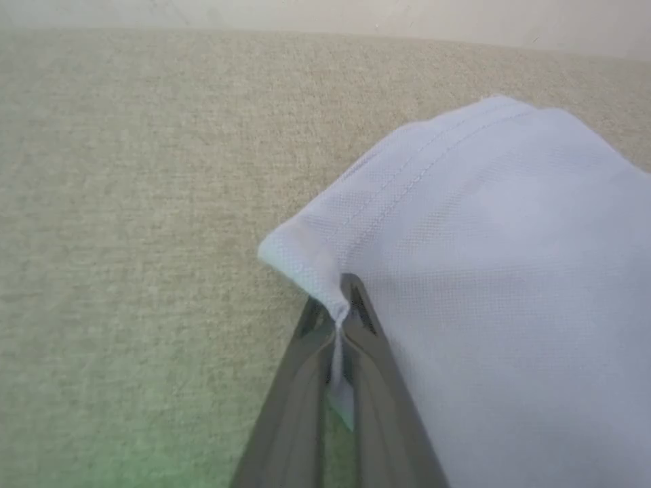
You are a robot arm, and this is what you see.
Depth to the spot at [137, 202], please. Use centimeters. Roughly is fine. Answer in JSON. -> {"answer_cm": 12}
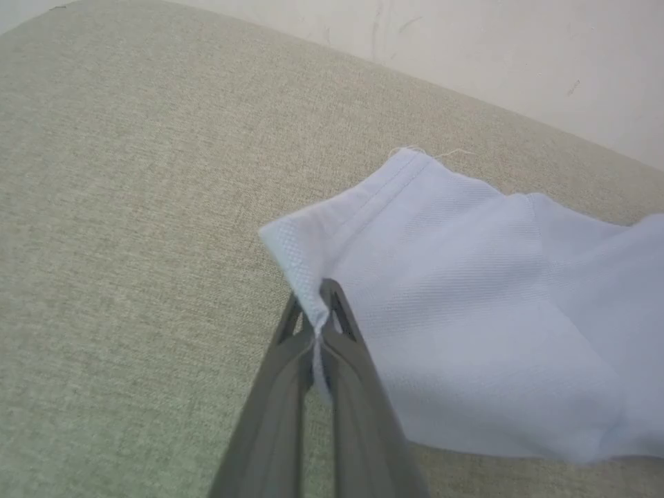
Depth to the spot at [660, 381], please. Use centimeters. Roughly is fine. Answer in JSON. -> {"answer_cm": 15}
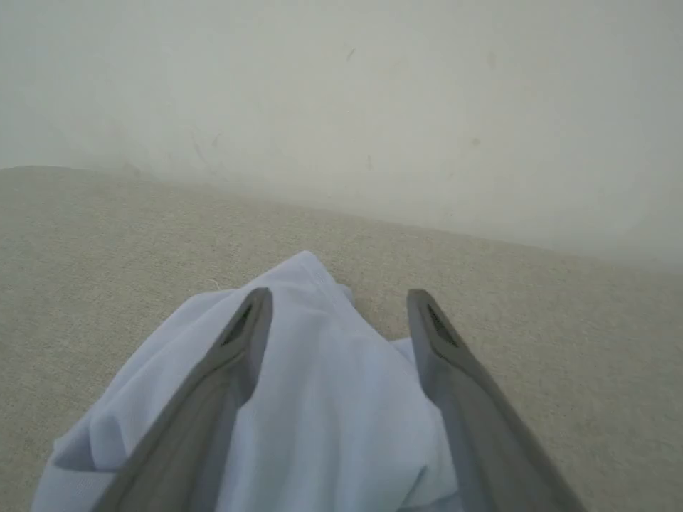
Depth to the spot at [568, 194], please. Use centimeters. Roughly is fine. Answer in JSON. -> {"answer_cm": 43}
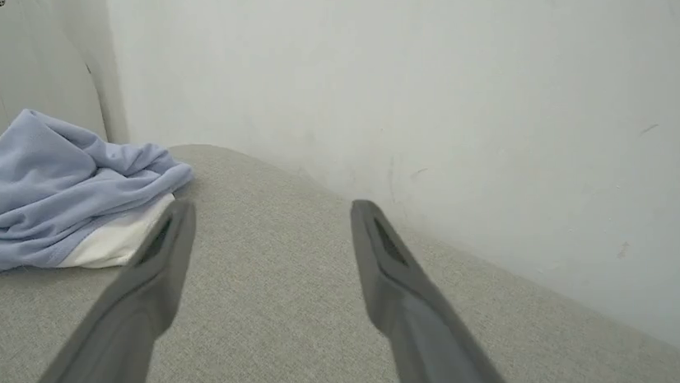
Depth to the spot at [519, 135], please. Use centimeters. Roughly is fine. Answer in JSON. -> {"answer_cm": 47}
